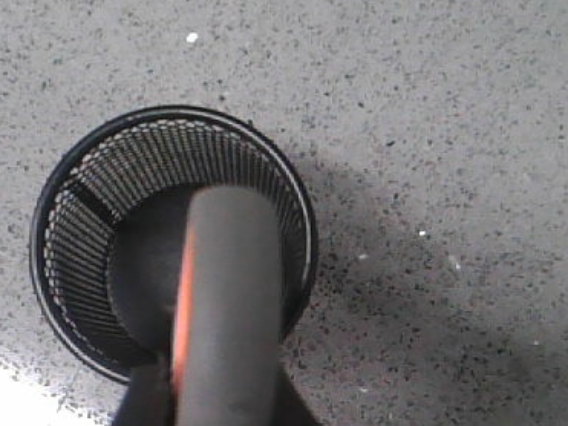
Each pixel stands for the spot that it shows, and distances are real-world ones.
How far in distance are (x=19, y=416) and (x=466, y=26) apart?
0.872ft

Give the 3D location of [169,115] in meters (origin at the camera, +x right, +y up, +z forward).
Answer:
(-0.037, 0.032, 0.242)

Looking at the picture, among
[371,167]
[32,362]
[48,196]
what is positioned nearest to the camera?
[48,196]

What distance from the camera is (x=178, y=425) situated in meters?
0.084

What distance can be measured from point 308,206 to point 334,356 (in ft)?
0.361

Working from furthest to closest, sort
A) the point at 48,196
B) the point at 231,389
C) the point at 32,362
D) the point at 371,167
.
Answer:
1. the point at 371,167
2. the point at 32,362
3. the point at 48,196
4. the point at 231,389

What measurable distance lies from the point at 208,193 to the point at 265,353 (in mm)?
21

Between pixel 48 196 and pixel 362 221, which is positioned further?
pixel 362 221

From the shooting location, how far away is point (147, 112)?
0.241 metres

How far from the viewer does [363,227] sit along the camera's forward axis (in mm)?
338

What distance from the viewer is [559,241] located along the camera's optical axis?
13.42 inches

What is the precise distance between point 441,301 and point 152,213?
13.1cm

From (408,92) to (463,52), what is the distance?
0.032m

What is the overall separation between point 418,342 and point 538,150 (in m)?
0.102

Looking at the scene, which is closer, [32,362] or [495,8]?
[32,362]

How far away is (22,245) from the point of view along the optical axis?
0.325 m

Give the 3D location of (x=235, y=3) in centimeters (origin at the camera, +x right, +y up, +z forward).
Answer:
(-2.3, 9.9, 35.6)

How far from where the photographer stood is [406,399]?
12.74 inches

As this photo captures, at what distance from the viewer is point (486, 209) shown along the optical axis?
1.123 feet

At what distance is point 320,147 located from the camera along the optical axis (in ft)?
1.131

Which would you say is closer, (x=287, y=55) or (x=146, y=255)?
(x=146, y=255)

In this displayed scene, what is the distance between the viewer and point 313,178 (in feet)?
1.120

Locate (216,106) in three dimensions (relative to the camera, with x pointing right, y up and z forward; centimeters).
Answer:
(-3.1, 4.9, 34.4)
